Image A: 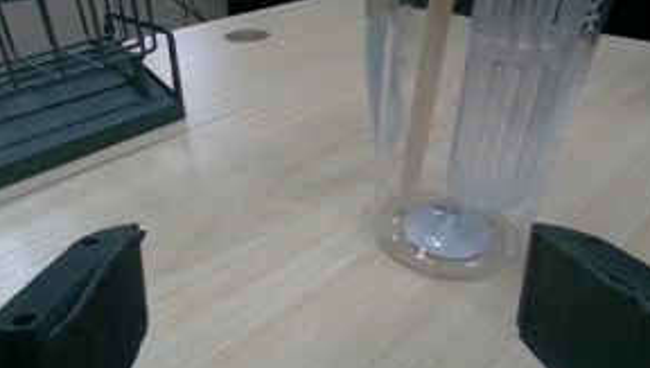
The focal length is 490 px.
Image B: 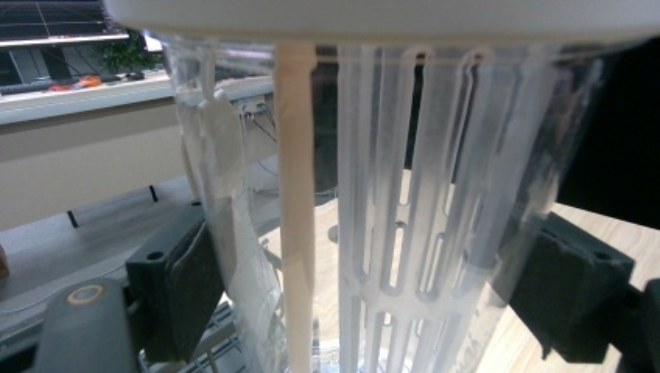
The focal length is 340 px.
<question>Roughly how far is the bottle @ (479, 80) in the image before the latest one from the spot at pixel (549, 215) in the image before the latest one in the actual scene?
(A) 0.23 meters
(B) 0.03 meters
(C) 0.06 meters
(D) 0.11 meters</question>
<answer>(D)</answer>
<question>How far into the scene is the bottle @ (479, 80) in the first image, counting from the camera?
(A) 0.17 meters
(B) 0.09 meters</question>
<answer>(A)</answer>
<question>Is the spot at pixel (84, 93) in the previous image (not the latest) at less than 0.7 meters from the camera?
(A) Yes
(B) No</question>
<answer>(A)</answer>
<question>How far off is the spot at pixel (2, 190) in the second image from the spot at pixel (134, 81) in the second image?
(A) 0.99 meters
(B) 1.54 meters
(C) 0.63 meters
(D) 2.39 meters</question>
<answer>(C)</answer>
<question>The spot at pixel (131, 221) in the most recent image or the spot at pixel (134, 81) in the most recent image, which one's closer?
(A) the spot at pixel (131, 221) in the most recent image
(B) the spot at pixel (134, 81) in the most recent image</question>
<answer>(B)</answer>
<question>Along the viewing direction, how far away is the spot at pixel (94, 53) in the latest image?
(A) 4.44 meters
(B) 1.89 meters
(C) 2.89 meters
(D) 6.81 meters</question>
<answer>(B)</answer>
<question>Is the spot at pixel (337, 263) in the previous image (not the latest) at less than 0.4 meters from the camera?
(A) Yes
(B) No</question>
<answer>(A)</answer>
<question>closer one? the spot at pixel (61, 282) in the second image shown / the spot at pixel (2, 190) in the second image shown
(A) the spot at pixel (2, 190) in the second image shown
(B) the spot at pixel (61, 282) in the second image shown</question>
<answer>(A)</answer>
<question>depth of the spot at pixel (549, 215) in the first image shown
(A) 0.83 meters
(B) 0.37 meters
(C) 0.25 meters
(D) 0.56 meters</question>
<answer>(C)</answer>
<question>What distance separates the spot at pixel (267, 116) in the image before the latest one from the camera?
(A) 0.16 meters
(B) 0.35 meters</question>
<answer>(B)</answer>
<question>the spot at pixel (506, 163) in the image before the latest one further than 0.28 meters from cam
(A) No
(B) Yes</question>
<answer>(A)</answer>
